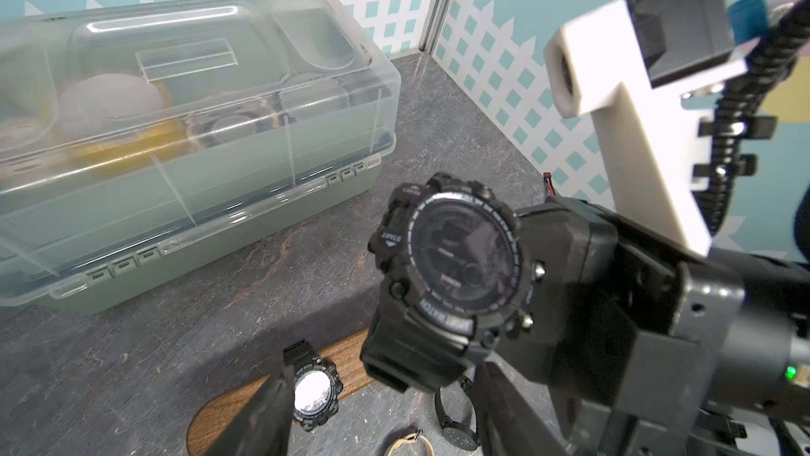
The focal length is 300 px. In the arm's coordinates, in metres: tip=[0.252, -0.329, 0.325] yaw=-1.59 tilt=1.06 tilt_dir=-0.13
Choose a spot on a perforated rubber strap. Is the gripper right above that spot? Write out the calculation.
Perforated rubber strap: pixel (414, 437)
Where the gripper would land: (339, 410)
Offset right in the image ≈ 0.094 m
Offset up in the image ≈ -0.022 m
Image right, in the arm's axes = (cos(yaw), sin(yaw)) = (cos(-1.59), sin(-1.59)) = (-0.019, -1.000)
Image up, in the arm's axes = (-sin(yaw), cos(yaw)) = (1.000, -0.019)
Move = offset right * image right + offset up * image up = 0.094 * (-0.019, -1.000) + (-0.022) * (1.000, -0.019) = (-0.024, -0.094) m
New position = tip + move = (0.252, -0.329) + (-0.024, -0.094) = (0.228, -0.423) m
Length of the move = sqrt((-0.024)^2 + (-0.094)^2) = 0.097 m
Lined up (within 0.02 m)? 0.097 >= 0.02, so no
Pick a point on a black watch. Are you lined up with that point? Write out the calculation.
Black watch: pixel (318, 386)
Where the gripper would land: (339, 410)
Offset right in the image ≈ -0.021 m
Offset up in the image ≈ 0.018 m
Image right, in the arm's axes = (cos(yaw), sin(yaw)) = (cos(-1.59), sin(-1.59)) = (-0.019, -1.000)
Image up, in the arm's axes = (-sin(yaw), cos(yaw)) = (1.000, -0.019)
Move = offset right * image right + offset up * image up = -0.021 * (-0.019, -1.000) + 0.018 * (1.000, -0.019) = (0.018, 0.021) m
New position = tip + move = (0.252, -0.329) + (0.018, 0.021) = (0.270, -0.308) m
Length of the move = sqrt(0.018^2 + 0.021^2) = 0.028 m
Lined up (within 0.02 m)? 0.028 >= 0.02, so no
